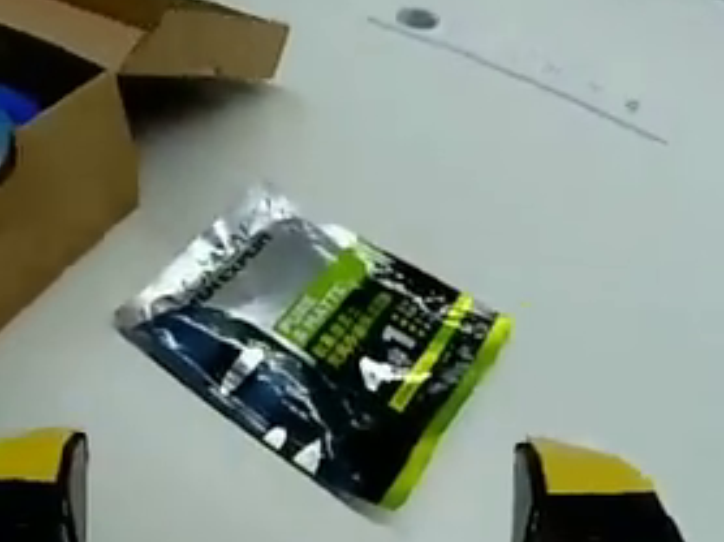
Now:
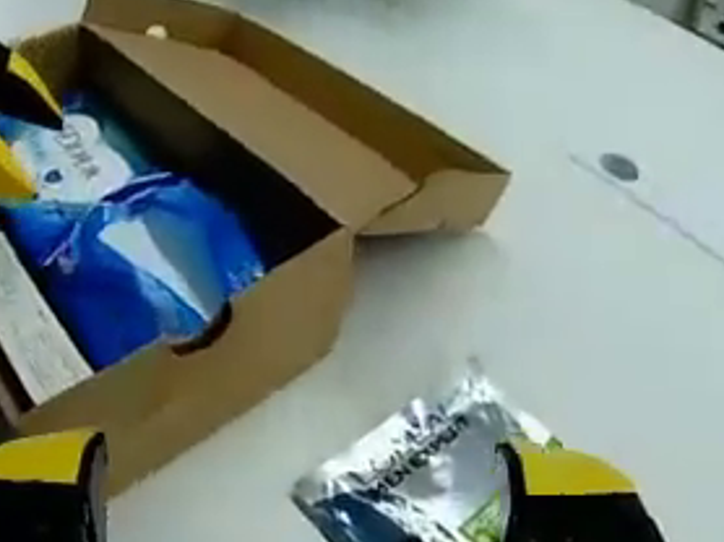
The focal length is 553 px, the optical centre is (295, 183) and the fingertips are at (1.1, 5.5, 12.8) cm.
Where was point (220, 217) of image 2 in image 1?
[22, 103]
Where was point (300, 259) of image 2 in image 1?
[72, 100]
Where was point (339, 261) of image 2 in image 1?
[112, 105]
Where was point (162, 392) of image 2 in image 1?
out of view
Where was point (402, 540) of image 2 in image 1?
[220, 347]
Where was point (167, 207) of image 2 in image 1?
out of view
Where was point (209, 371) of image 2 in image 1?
[13, 212]
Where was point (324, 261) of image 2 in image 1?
[99, 108]
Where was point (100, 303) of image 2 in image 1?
out of view
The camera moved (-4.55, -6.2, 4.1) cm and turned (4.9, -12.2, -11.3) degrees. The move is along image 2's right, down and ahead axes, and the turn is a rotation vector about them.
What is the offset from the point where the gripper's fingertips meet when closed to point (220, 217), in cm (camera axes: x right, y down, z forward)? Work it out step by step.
Same point in image 1: (22, 103)
Lens distortion: too large to triangulate
Depth ≈ 27.3 cm
Right of the camera = (x - centre x) · depth / focal length = (220 - 295) · 27.3 / 553 = -3.7 cm
Down from the camera = (y - centre y) · depth / focal length = (217 - 183) · 27.3 / 553 = 1.7 cm
From the fingertips = (right, down, depth) - fingertips = (-3.7, 1.7, 27.3) - (1.1, 5.5, 12.8) = (-4.8, -3.8, 14.5) cm
Would the fingertips close on that exact spot? no
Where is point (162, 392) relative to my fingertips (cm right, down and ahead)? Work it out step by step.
Same point in image 1: out of view, so can't triangulate
Depth ≈ 19.3 cm
Right of the camera ≈ -5.0 cm
Down from the camera ≈ 7.8 cm
From the fingertips = (right, down, depth) - fingertips = (-5.0, 7.8, 19.3) - (1.1, 5.5, 12.8) = (-6.1, 2.3, 6.5) cm
Would the fingertips close on that exact spot? no
